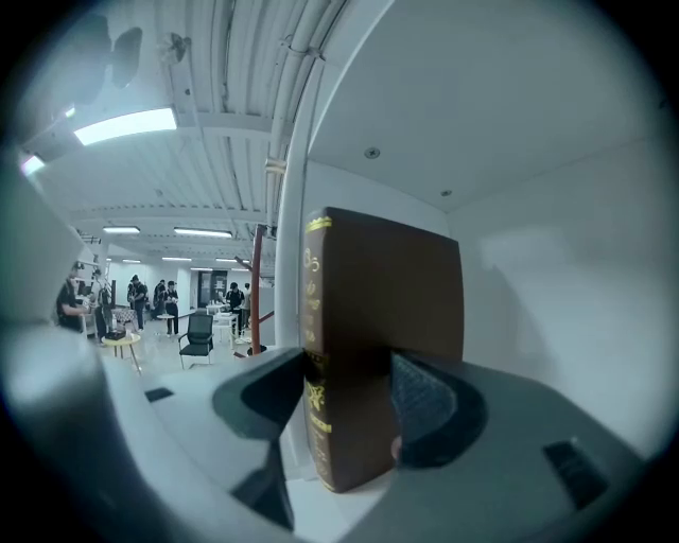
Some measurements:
Of point column 308, row 342 and point column 232, row 274, the camera is farther from point column 232, row 274.
By my estimate, the book at column 382, row 307 is 9.7 centimetres from the camera.
The range from the camera to point column 366, row 409 is 8.6 centimetres.
